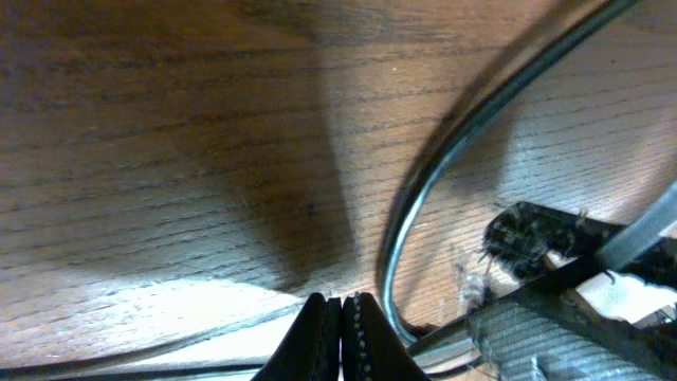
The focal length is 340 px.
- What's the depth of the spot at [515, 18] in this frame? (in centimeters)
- 7.0 cm
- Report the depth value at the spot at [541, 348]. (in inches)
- 2.7 in
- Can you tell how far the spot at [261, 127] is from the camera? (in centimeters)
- 6.1 cm
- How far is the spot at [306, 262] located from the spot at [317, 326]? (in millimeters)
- 20 mm
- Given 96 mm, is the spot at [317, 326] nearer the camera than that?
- yes
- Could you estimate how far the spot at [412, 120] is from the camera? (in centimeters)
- 7.5 cm
